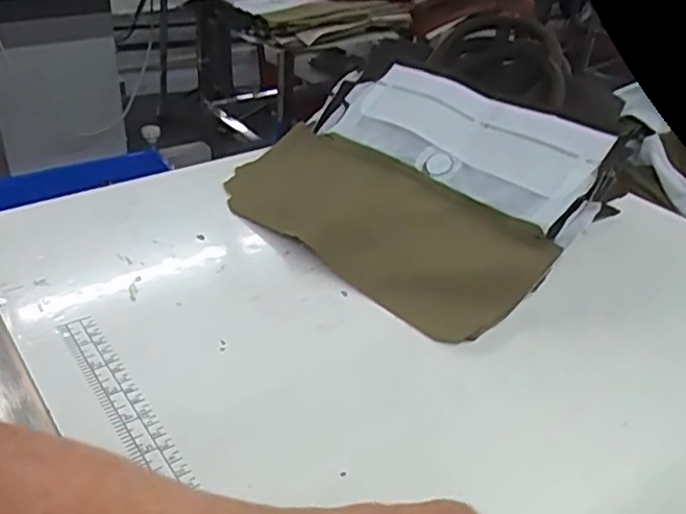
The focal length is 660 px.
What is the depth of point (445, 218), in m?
0.47
